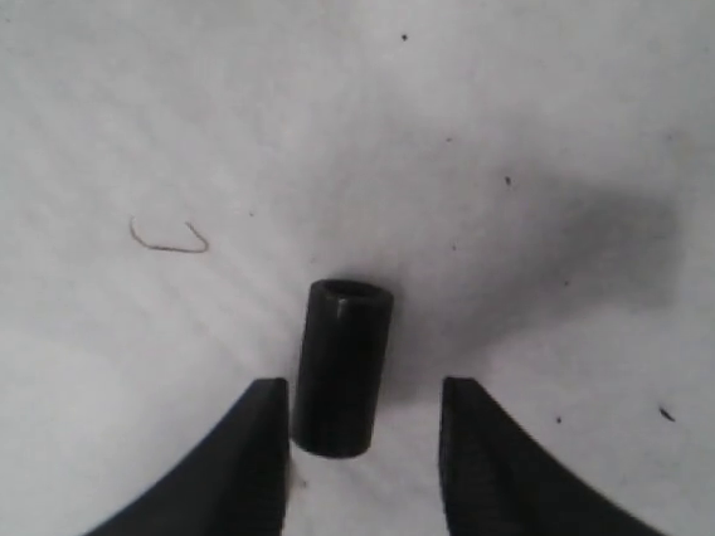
camera-to-point at x=676, y=156 distance ... 13 centimeters
distance camera to the point at x=175, y=249 ... 14 centimeters
sensor-to-point at x=30, y=349 distance ... 14 centimeters
